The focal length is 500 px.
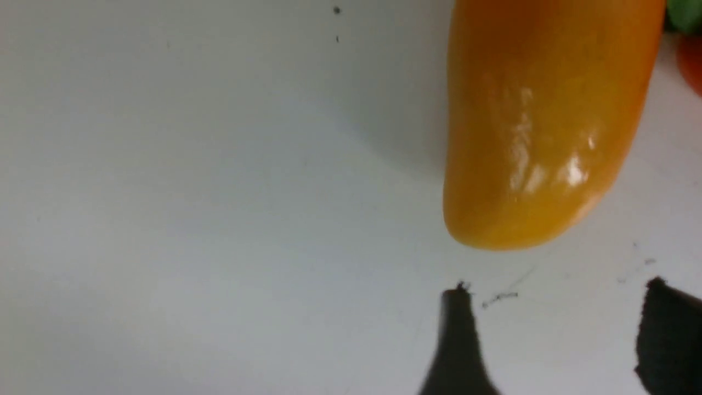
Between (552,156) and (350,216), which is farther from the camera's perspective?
(350,216)

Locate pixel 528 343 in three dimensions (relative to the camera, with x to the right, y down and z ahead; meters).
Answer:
(0.076, 0.062, 0.226)

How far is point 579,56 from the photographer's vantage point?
14.4 cm

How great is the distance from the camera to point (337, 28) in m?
0.203

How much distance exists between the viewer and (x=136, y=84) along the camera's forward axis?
0.724 ft

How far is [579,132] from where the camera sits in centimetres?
15.1

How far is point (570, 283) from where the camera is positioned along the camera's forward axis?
0.711 ft

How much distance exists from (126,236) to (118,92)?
0.067 meters

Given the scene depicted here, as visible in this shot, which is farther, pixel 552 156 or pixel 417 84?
pixel 417 84

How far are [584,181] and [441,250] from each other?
7.7 centimetres

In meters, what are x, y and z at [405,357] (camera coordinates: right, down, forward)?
(0.021, 0.071, 0.235)

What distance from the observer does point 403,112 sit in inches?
8.17

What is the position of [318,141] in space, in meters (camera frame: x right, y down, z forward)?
(-0.018, -0.028, 0.216)

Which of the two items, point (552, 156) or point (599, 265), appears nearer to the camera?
point (552, 156)

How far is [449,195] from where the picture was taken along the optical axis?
180mm

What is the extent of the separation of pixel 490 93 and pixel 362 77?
6.8cm

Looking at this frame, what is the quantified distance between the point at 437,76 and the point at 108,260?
0.586 ft

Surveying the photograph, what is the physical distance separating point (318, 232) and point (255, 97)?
0.066 m

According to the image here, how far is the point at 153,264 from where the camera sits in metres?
0.241

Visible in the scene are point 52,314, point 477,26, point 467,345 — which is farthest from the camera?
point 52,314

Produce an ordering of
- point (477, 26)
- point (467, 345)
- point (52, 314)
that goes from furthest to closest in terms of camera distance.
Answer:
1. point (52, 314)
2. point (477, 26)
3. point (467, 345)

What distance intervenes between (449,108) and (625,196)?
8.9cm

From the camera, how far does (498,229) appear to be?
169mm
